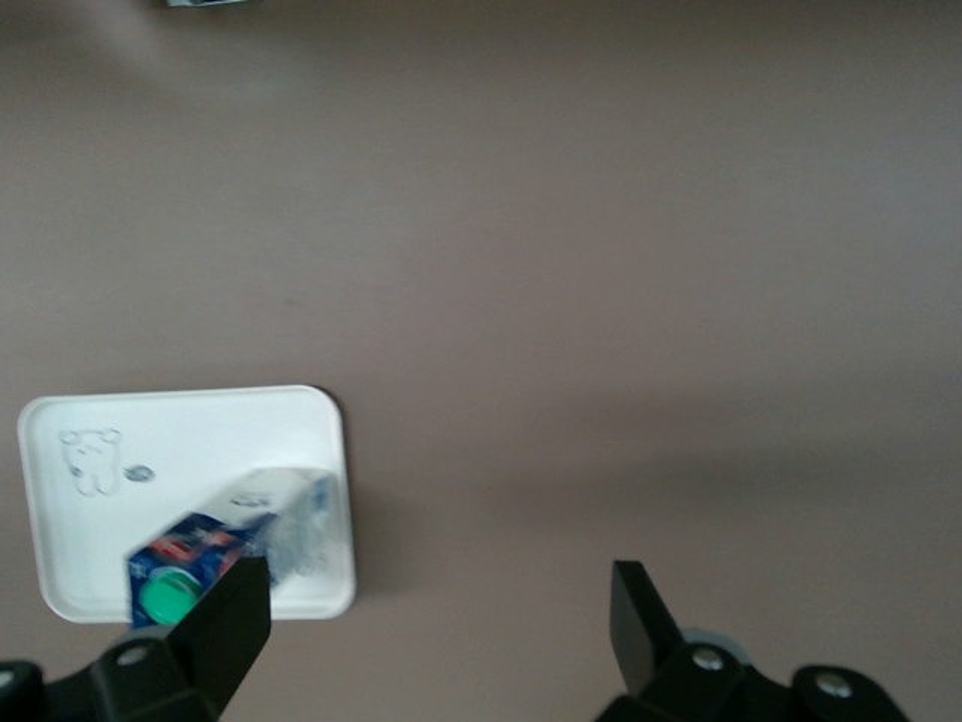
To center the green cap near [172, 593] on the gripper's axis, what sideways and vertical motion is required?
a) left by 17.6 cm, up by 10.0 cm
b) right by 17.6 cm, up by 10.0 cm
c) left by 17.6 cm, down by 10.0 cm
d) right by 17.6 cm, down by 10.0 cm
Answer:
c
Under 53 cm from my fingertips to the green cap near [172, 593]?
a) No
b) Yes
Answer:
b
